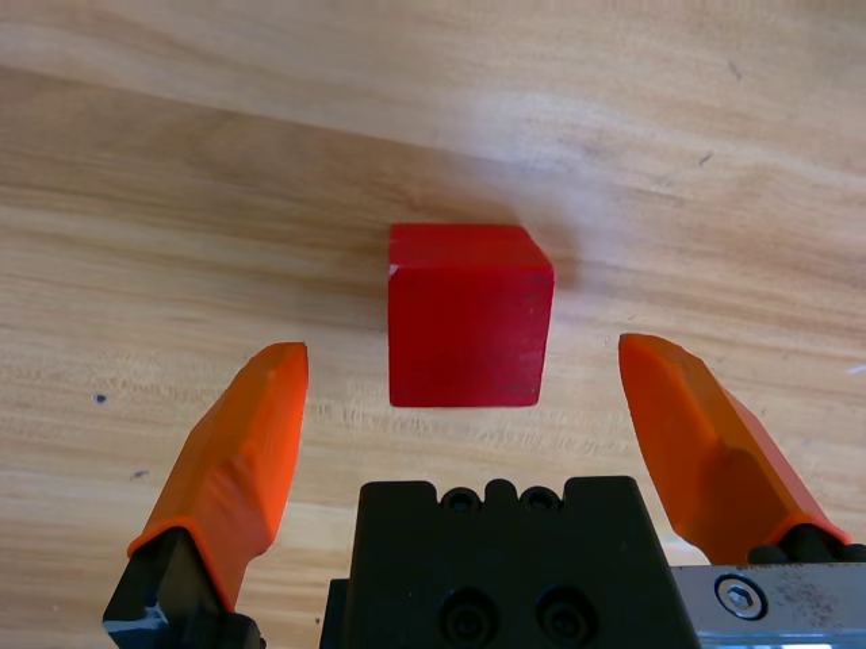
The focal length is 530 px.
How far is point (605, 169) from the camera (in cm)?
15.6
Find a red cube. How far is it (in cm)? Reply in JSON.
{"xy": [470, 287], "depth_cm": 12.5}
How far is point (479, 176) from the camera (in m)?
0.15
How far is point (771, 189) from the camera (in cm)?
16.1
